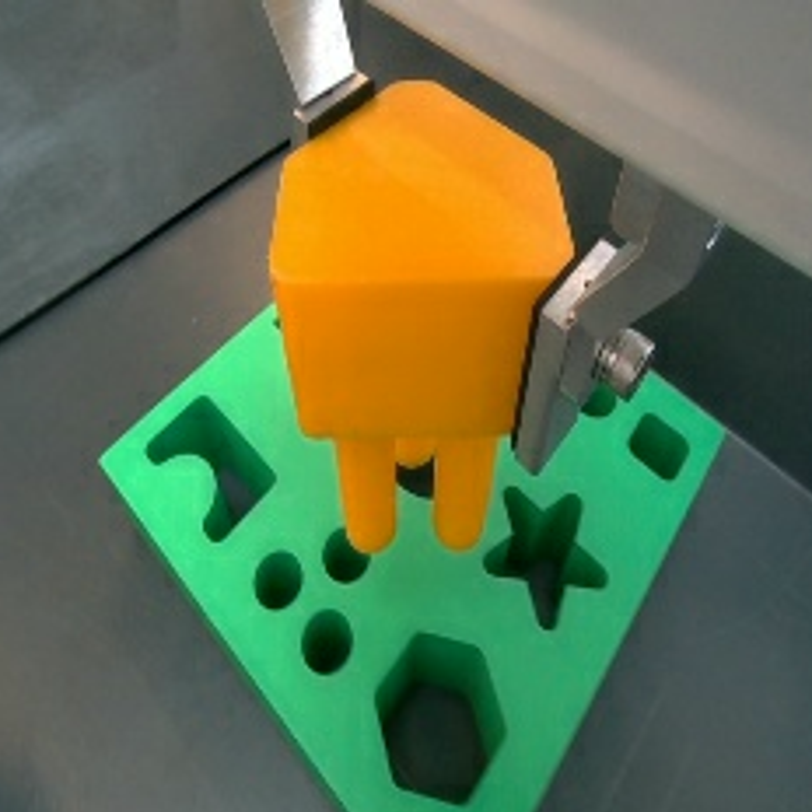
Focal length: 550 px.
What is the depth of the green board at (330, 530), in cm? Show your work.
True size ≈ 23.8 cm
Endpoints: (134, 430), (604, 672)
Size in the image = sqrt((604 - 134)^2 + (672 - 430)^2) = 529 px
Depth = focal length * true size / size in the image = 550 * 23.8 / 529 = 24.7 cm
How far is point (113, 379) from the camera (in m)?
0.353
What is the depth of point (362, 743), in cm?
21.3
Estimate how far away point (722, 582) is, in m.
0.300
